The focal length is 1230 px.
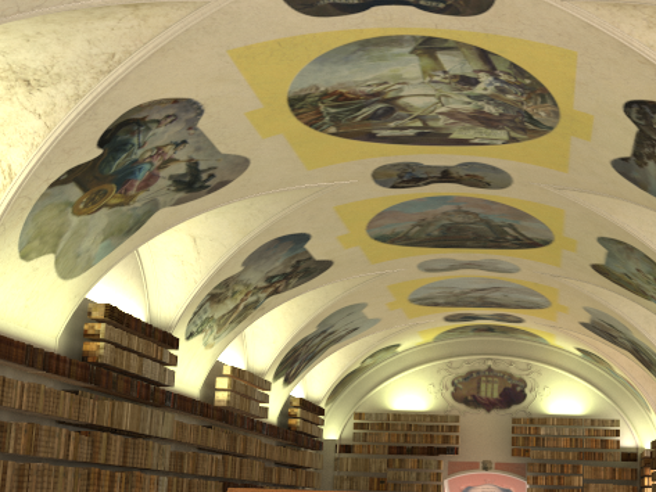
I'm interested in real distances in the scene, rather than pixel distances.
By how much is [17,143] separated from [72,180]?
1.24m

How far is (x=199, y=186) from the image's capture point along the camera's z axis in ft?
62.7

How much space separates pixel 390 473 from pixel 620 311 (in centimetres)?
1253

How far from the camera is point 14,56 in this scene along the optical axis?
47.4 ft

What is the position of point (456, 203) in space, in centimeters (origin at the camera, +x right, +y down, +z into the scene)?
(242, -81, 2295)

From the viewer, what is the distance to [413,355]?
4030 cm

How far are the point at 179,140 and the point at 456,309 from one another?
1889cm

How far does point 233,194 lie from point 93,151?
418cm

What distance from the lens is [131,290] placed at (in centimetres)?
2248

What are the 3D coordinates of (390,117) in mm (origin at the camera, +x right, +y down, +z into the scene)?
(921, -1898, 18065)

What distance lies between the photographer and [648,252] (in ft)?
71.5

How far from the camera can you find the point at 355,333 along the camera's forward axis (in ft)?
113

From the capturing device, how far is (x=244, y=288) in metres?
25.0

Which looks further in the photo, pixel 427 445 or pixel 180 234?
pixel 427 445

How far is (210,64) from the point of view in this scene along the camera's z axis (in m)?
15.3

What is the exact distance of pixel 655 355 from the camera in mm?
30106

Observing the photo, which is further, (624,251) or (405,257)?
(405,257)

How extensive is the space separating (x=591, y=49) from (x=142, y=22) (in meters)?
5.12

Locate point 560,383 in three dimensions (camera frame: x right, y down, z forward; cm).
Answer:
(752, 444, 3929)

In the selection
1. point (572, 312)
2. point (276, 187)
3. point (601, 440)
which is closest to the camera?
point (276, 187)

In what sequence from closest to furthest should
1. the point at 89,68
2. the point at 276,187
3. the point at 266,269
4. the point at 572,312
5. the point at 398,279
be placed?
the point at 89,68 → the point at 276,187 → the point at 266,269 → the point at 398,279 → the point at 572,312

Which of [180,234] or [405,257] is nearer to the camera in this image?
[180,234]

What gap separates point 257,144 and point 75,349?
4560 mm
